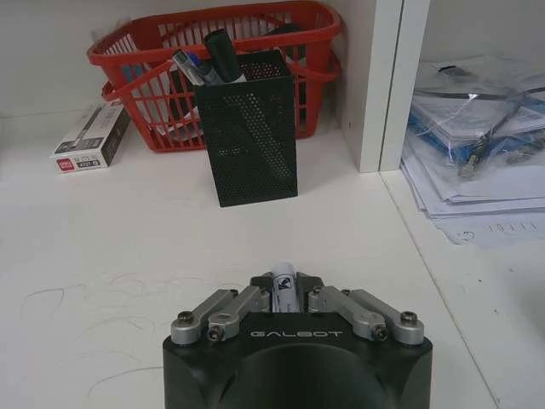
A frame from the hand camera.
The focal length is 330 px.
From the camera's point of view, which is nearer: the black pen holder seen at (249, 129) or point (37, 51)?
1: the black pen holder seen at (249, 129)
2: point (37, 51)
1
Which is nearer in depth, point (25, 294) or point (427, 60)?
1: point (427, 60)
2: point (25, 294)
2
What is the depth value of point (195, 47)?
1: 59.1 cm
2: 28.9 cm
2
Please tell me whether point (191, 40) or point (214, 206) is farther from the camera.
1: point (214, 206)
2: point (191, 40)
2
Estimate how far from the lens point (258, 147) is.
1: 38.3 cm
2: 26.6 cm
2
